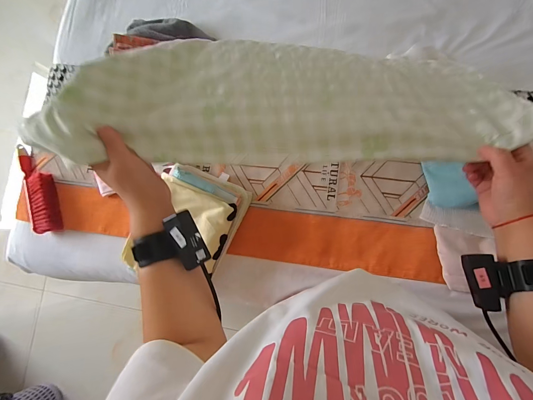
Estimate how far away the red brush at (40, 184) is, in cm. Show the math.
Opposite edges: (22, 145), (39, 234)
Physical size across the view ≈ 27.1 cm
Size in pixels = √((39 - 22)² + (234 - 145)²) = 91 px
Focal length ≈ 280 px
Distance = focal length × physical size / size in pixels = 280 × 27.1 / 91 = 83.4 cm
